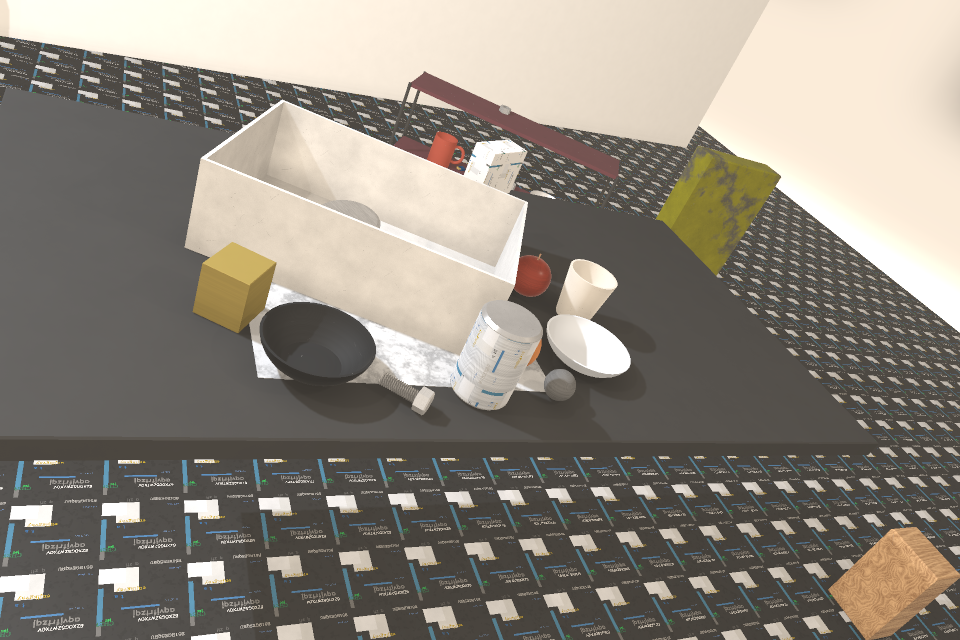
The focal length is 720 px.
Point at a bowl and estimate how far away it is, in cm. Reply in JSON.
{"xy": [587, 346], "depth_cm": 102.6}
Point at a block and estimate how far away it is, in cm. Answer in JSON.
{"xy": [233, 286], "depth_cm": 74.9}
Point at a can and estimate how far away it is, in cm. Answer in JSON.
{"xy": [495, 354], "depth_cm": 78.2}
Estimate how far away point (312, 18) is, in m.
3.561
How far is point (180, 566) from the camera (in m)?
1.416
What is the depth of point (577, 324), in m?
1.034
